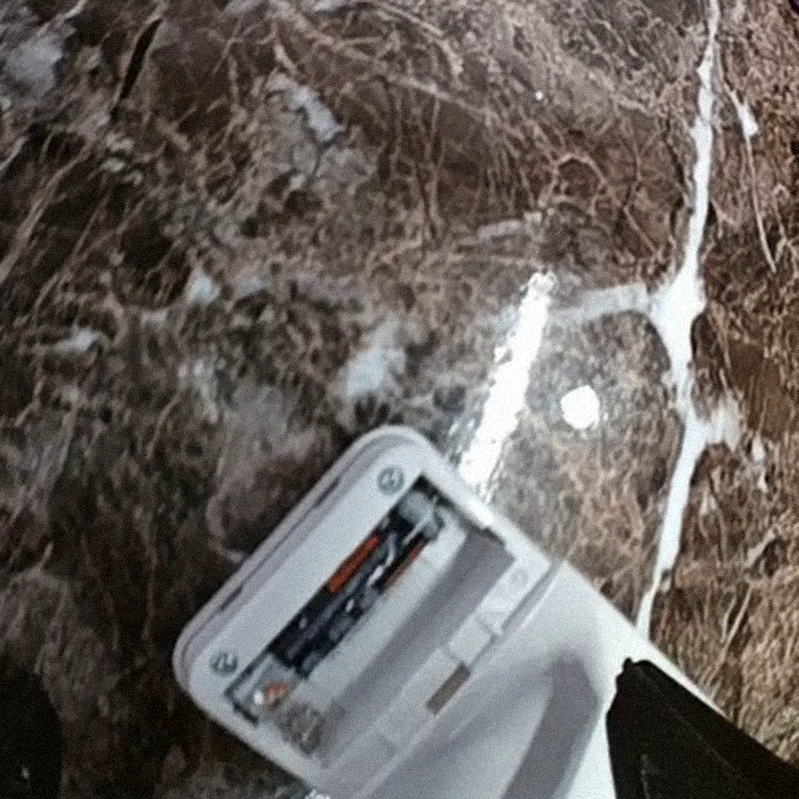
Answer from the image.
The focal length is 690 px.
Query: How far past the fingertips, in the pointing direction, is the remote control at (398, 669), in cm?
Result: The remote control at (398, 669): 0.5cm.
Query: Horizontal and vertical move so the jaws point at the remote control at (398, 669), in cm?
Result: 0.9cm to the right and 0.5cm up.
